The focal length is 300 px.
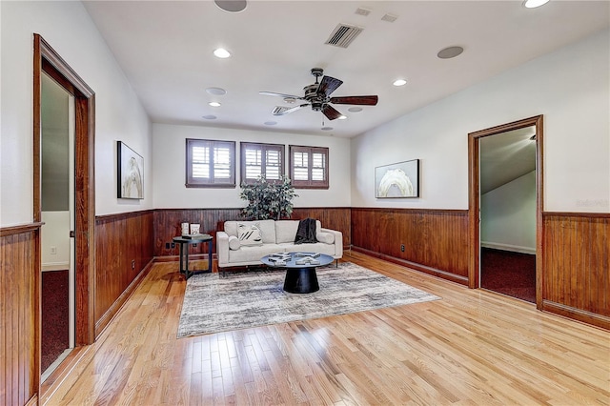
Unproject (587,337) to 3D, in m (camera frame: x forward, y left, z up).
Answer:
(2.66, -2.51, -1.20)

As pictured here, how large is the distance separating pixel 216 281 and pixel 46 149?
10.1 ft

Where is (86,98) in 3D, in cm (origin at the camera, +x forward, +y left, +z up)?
(255, 186, 89)

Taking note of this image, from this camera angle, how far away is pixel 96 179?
2.71 metres

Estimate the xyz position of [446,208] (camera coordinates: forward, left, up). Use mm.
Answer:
(4660, -2204, -82)

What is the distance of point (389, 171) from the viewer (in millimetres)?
5902

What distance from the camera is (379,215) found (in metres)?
6.25

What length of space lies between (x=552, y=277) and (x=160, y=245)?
622 centimetres

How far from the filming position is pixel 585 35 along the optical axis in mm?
2916

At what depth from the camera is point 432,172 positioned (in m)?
4.94

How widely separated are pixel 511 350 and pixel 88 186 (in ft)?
12.3

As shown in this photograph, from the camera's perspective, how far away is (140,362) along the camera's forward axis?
2275 millimetres

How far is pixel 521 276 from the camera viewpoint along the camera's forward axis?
4656 mm

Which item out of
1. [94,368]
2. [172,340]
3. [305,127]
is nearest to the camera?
[94,368]

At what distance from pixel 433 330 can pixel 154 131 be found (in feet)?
19.5

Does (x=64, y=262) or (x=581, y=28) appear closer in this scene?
(x=581, y=28)

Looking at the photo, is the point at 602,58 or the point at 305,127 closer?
the point at 602,58

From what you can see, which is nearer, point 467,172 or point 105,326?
point 105,326

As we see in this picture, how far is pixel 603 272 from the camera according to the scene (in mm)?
2842

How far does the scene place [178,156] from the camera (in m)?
6.17

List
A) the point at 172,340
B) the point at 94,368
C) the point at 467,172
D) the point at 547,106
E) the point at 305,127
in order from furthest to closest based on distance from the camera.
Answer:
the point at 305,127 → the point at 467,172 → the point at 547,106 → the point at 172,340 → the point at 94,368

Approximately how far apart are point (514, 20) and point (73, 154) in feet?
13.1

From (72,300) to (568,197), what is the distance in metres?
4.80
